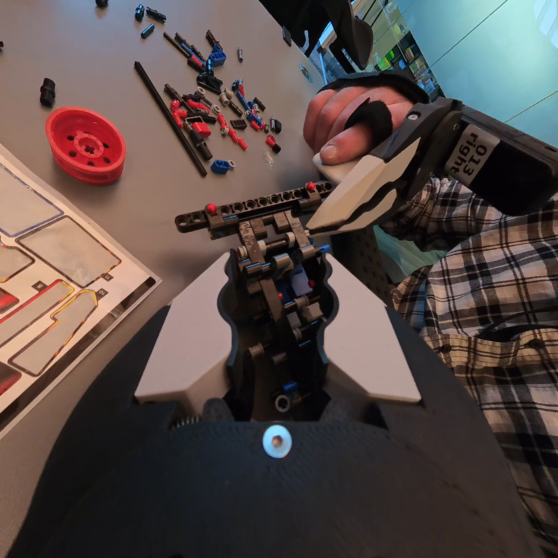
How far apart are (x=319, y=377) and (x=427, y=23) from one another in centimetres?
336.9

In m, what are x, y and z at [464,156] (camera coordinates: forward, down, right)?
(0.197, -0.103, 0.156)

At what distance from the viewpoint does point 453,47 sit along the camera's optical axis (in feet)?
6.412

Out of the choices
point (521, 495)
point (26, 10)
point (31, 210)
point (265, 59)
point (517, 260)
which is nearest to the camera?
point (31, 210)

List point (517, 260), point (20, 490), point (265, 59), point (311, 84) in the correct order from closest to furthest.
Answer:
point (20, 490) → point (517, 260) → point (265, 59) → point (311, 84)

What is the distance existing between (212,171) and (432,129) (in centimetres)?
17.0

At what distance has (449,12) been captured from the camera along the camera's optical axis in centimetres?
198.2

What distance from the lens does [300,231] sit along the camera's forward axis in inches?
5.67

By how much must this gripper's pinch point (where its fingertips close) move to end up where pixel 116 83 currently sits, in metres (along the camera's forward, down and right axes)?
(0.011, -0.121, -0.113)

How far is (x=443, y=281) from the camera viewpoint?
12.40 inches

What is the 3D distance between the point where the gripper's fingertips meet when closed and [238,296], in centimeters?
4.2

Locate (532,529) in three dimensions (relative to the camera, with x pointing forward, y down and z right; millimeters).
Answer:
(221, 237, 239)

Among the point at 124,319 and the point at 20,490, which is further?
the point at 124,319

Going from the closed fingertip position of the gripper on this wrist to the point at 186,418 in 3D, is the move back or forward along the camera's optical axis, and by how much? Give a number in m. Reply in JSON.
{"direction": "back", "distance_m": 0.087}

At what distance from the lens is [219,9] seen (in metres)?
0.299

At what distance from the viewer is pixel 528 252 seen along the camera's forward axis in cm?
27.0

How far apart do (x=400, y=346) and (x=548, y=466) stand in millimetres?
284

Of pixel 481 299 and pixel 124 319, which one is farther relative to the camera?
pixel 481 299

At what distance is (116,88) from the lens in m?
0.162

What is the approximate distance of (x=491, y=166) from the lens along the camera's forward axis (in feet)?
0.595

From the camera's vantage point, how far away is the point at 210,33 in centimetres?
25.5

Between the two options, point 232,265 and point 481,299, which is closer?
point 232,265

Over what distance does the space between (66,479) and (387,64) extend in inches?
193.06

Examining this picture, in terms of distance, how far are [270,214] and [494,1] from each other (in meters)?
3.081

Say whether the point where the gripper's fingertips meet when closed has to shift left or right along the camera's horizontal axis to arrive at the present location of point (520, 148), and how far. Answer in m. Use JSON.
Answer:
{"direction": "right", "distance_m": 0.168}

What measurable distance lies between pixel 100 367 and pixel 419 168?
24.6 centimetres

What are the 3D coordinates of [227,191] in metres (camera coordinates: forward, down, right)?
(0.199, -0.074, -0.044)
